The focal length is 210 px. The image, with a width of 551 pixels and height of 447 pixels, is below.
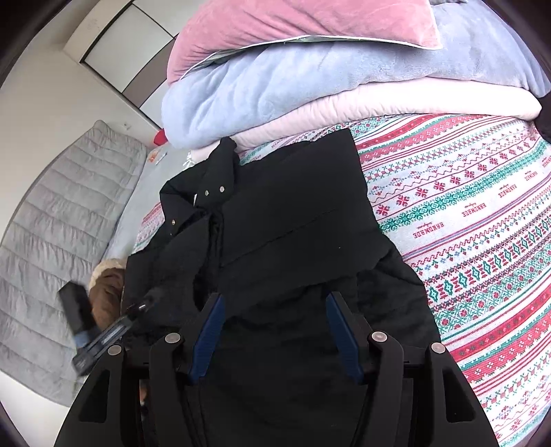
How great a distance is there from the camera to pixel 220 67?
1.178 ft

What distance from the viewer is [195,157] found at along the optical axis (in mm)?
556

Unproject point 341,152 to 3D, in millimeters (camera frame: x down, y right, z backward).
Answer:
(-126, 92, -275)

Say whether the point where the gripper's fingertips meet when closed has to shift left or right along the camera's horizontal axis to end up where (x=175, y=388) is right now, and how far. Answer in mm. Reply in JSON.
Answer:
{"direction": "left", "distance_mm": 33}

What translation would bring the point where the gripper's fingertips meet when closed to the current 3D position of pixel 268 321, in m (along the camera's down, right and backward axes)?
(0.062, -0.012, -0.119)

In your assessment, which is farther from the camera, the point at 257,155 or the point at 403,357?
the point at 257,155

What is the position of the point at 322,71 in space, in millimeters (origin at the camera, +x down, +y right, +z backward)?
(-284, 76, -264)

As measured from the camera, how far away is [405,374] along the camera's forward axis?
0.201ft

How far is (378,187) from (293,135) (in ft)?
0.787

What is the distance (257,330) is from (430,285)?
0.211m

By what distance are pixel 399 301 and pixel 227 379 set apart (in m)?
0.231

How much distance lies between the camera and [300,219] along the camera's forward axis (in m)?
0.252

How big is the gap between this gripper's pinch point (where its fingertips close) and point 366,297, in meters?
0.108

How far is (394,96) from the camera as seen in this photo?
10.00 inches

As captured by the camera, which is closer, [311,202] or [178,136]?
[311,202]

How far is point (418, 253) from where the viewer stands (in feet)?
0.652

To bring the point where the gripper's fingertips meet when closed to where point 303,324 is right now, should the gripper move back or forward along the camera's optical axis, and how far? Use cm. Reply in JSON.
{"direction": "forward", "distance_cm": 9.6}

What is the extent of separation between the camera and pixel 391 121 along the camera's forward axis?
0.946 ft

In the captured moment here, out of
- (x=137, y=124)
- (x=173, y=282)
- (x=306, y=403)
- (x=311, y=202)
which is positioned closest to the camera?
(x=306, y=403)

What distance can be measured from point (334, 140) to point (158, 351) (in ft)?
1.082

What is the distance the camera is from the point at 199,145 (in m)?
0.493

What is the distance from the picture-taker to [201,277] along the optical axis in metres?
0.311

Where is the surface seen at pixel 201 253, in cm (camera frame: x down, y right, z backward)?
(2.1, -12.3, -33.3)

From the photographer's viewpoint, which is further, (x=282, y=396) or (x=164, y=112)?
(x=164, y=112)

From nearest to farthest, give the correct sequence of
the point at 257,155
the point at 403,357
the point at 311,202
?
the point at 403,357 < the point at 311,202 < the point at 257,155

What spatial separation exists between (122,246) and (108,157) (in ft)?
2.799

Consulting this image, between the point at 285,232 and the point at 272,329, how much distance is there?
11.8cm
